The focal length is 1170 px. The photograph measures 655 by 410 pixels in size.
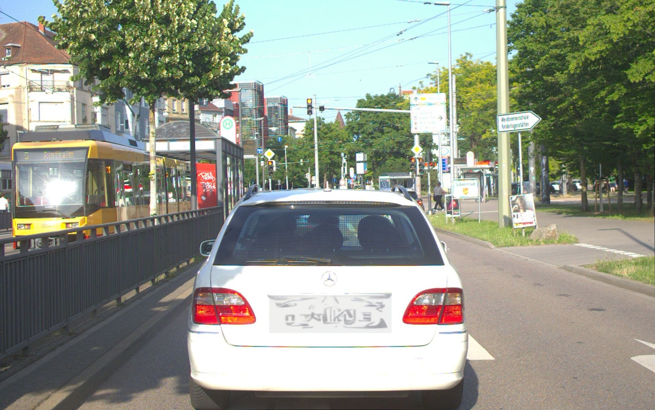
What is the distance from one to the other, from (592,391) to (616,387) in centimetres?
26

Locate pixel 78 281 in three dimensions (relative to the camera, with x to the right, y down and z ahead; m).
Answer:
(-2.29, 0.74, 10.86)

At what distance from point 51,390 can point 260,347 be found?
214cm

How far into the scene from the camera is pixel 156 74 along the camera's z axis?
19239mm

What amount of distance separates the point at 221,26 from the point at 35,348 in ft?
37.6

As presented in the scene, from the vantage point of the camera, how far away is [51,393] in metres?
7.80

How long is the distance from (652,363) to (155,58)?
11089 mm

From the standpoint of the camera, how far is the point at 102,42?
1925cm

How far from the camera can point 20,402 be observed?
24.7ft

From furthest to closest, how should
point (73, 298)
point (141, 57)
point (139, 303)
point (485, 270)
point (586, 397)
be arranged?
point (485, 270), point (141, 57), point (139, 303), point (73, 298), point (586, 397)

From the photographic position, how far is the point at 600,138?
47075 millimetres

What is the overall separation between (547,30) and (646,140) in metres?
15.6

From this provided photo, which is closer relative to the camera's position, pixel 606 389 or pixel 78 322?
pixel 606 389

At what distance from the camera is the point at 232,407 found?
7574mm

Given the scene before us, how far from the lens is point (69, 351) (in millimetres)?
9983

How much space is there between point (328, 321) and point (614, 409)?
8.20 ft

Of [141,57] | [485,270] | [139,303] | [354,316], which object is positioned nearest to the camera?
[354,316]

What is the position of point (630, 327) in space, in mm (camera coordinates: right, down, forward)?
(3225, 1323, 12342)

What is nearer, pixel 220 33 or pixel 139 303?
pixel 139 303

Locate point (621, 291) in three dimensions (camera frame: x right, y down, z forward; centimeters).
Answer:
(421, 128, 1666)

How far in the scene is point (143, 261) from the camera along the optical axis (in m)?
14.6

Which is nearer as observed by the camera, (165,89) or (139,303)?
(139,303)

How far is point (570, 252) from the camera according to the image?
25.7 m
